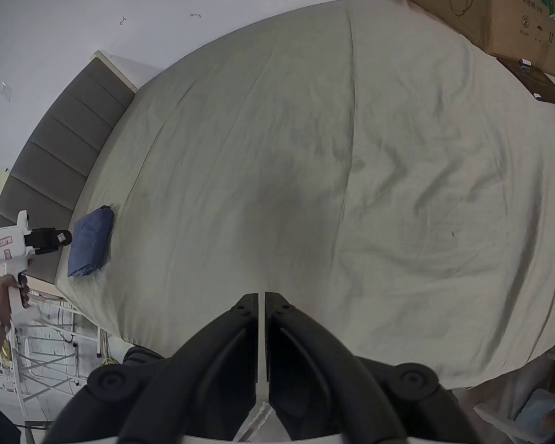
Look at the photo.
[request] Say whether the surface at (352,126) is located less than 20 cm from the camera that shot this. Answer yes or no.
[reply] no
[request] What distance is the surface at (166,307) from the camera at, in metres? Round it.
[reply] ~0.27 m
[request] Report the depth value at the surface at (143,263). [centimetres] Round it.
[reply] ~32 cm
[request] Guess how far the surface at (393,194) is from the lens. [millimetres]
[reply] ~224 mm
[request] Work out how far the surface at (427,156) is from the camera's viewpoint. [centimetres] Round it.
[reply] ~22 cm
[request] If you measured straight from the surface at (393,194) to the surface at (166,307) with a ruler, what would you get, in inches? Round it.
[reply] ~14 in
